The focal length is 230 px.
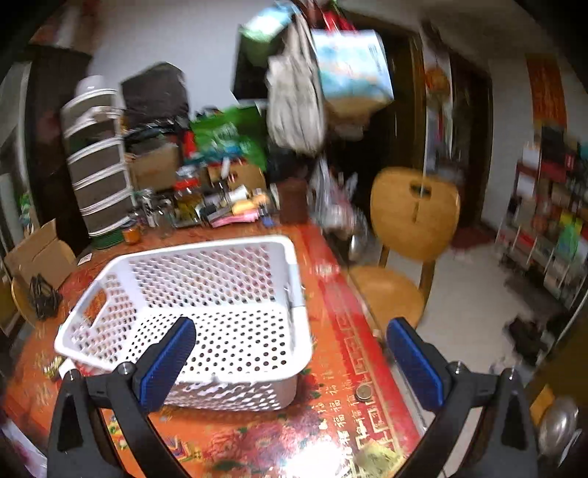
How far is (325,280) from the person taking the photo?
0.42 metres

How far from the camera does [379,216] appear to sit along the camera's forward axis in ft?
3.02

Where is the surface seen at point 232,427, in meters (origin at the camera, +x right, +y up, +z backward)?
(-0.068, -0.202, -0.197)

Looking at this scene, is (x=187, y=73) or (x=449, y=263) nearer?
(x=187, y=73)

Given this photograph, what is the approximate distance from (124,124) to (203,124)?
475 mm

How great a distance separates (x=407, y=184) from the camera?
810mm

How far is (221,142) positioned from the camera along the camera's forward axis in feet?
3.46

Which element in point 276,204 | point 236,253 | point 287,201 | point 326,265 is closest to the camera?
point 236,253

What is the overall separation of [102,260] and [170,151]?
652 millimetres

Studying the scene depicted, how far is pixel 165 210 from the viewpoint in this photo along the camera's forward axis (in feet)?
2.04

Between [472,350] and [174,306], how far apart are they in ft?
4.64

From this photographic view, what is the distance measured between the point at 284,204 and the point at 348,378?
49.3cm

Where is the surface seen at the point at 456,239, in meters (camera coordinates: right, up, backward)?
(1.710, 0.138, -1.874)

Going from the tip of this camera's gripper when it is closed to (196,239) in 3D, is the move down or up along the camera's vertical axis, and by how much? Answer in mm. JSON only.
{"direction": "up", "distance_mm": 77}

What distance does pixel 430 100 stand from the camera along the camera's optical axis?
1.42 m

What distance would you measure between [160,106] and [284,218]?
956mm

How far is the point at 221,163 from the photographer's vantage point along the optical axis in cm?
110.6

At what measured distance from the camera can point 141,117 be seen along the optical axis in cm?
83.9

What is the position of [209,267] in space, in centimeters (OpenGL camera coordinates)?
(-12.6, -2.3, -33.4)

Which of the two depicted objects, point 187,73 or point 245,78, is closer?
point 245,78

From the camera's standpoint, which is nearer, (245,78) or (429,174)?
(245,78)

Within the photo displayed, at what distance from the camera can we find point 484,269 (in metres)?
1.42

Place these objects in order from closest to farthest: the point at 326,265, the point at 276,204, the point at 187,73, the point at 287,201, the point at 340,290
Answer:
the point at 340,290, the point at 326,265, the point at 287,201, the point at 276,204, the point at 187,73

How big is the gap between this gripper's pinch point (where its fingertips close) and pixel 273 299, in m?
0.24

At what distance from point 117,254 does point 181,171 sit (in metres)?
0.36

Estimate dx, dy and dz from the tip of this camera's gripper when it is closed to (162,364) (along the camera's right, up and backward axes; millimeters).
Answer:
(-52, -8, 58)

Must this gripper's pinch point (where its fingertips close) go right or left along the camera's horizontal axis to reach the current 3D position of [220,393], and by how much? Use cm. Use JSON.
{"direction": "left", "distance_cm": 6.3}
